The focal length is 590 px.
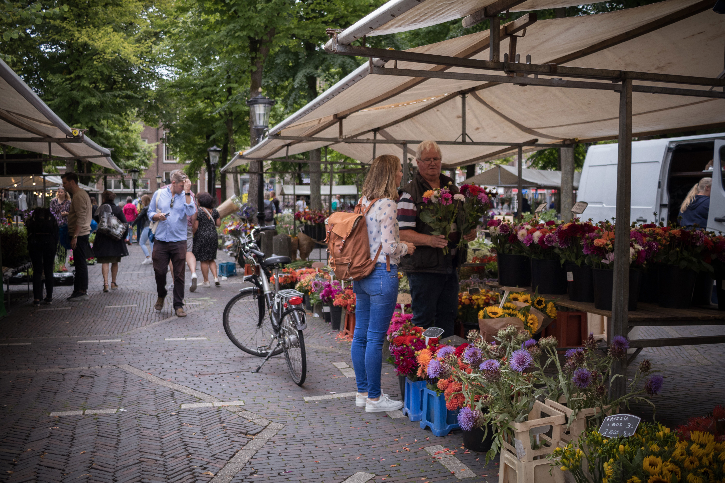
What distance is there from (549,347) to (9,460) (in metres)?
3.40

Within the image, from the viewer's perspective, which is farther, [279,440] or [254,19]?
[254,19]

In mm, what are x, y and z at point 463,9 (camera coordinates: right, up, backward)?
(551, 1267, -3197)

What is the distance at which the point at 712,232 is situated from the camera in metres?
4.14

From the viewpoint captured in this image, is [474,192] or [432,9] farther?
[474,192]

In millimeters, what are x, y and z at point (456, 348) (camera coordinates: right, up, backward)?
(634, -722, -3951)

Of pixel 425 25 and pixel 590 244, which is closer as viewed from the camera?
pixel 425 25

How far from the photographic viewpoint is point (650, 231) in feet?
13.8

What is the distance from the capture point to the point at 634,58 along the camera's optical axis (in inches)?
181

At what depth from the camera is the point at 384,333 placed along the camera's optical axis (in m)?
4.37

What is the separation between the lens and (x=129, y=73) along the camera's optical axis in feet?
77.4

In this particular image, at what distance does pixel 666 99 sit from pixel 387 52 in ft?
11.6

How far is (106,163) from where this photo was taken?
485 inches

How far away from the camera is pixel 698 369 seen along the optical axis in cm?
586

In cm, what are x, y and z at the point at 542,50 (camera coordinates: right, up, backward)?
(139, 148, -451)

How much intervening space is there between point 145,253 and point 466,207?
1285 centimetres

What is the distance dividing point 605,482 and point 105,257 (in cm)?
1036

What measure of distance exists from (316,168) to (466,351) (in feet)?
70.7

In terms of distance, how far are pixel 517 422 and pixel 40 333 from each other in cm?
670

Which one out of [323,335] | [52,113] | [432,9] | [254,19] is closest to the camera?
[432,9]

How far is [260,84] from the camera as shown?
17.0 m

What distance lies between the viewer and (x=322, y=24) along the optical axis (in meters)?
17.9

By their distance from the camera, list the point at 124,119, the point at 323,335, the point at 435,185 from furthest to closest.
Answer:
the point at 124,119
the point at 323,335
the point at 435,185
